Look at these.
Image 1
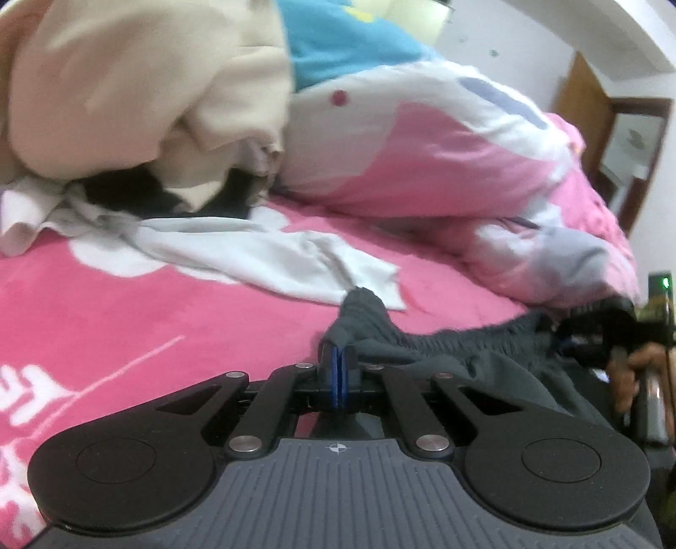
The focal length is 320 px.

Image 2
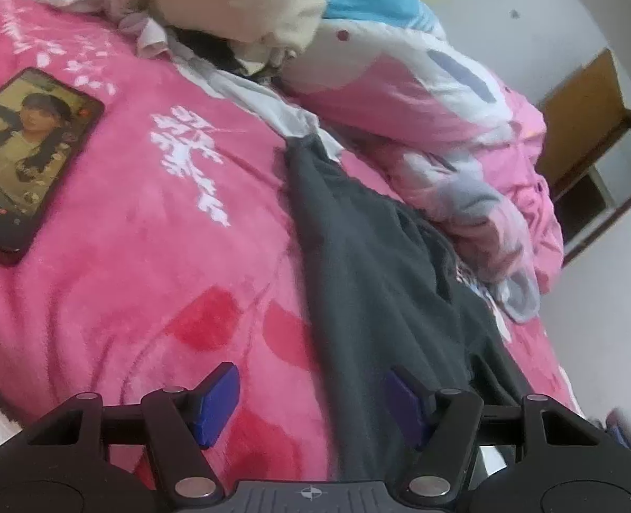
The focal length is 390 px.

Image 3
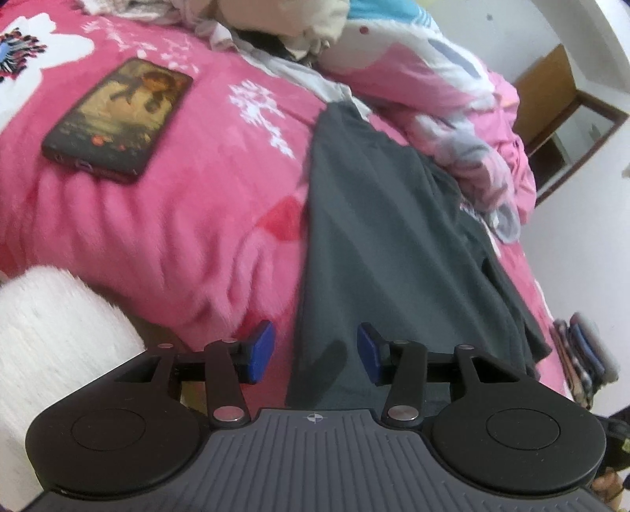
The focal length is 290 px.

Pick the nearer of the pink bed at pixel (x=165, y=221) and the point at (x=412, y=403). That's the point at (x=412, y=403).
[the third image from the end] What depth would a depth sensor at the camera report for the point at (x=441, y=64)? The camera is 31.5 centimeters from the point at (x=441, y=64).
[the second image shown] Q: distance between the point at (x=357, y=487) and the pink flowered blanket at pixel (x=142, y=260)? That's roughly 16.4 centimeters.
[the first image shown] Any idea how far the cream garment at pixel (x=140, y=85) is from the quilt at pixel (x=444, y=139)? It comes to 32.6 centimeters.
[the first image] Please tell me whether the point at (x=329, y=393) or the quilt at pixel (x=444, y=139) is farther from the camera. The quilt at pixel (x=444, y=139) is the farther one.
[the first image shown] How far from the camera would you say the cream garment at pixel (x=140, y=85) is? 13.8 centimeters.
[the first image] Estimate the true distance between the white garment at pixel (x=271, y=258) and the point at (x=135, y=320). Approximately 12.0 centimeters.
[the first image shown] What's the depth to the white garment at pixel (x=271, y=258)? That's 24.7 centimeters.
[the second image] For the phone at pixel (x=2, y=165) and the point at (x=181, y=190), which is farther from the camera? the point at (x=181, y=190)
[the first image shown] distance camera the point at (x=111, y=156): 17.1 centimeters, roughly.
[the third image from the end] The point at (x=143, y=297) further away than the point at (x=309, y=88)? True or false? false
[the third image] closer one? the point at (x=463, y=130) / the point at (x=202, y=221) Going with the point at (x=202, y=221).
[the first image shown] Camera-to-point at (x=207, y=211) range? Around 25.0 centimeters.
